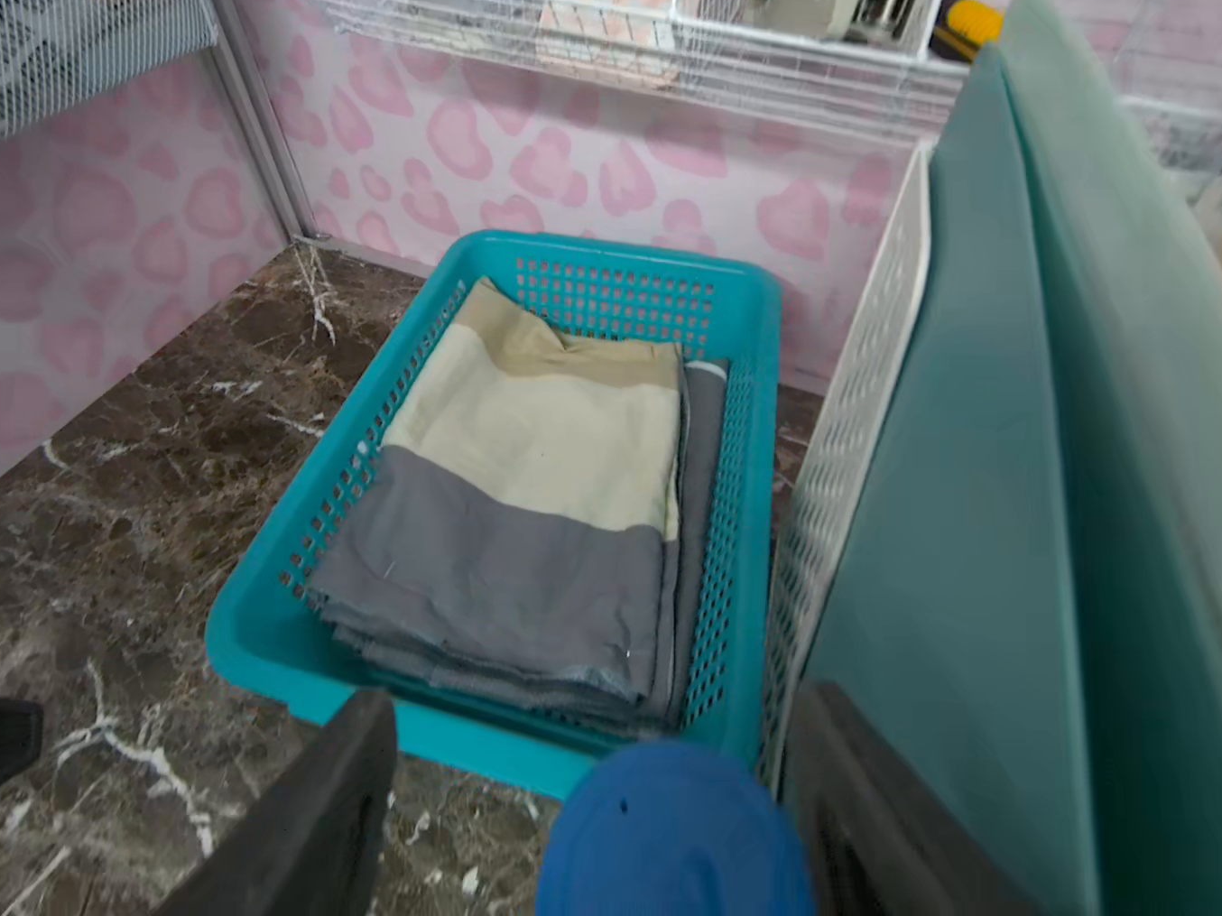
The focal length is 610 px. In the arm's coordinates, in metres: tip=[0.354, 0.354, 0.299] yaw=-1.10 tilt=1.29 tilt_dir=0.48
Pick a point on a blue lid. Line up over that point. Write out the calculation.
Blue lid: pixel (674, 838)
Going straight down, the gripper lands at: (601, 855)
Gap right in the picture ≈ 0.018 m
Gap up in the picture ≈ 0.003 m
Picture right, in the arm's axes = (cos(yaw), sin(yaw)) = (cos(-1.10), sin(-1.10)) = (0.454, -0.891)
Picture up, in the arm's axes = (-sin(yaw), cos(yaw)) = (0.891, 0.454)
Move = gap right × picture right + gap up × picture up = 0.018 × (0.454, -0.891) + 0.003 × (0.891, 0.454) = (0.011, -0.015) m
New position = tip + move = (0.354, 0.354) + (0.011, -0.015) = (0.365, 0.339) m
Length of the move = √(0.011² + (-0.015)²) = 0.019 m
Lined up before moving (within 0.02 m)? 0.019 < 0.02, so yes
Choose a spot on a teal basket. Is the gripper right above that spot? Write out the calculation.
Teal basket: pixel (602, 290)
Going straight down, the gripper lands at: (601, 855)
Gap right in the picture ≈ 0.003 m
Gap up in the picture ≈ 0.385 m
Picture right, in the arm's axes = (cos(yaw), sin(yaw)) = (cos(-1.10), sin(-1.10)) = (0.454, -0.891)
Picture up, in the arm's axes = (-sin(yaw), cos(yaw)) = (0.891, 0.454)
Move = gap right × picture right + gap up × picture up = 0.003 × (0.454, -0.891) + 0.385 × (0.891, 0.454) = (0.344, 0.172) m
New position = tip + move = (0.354, 0.354) + (0.344, 0.172) = (0.698, 0.526) m
Length of the move = √(0.344² + 0.172²) = 0.385 m
Lined up (within 0.02 m)? 0.385 ≥ 0.02, so no
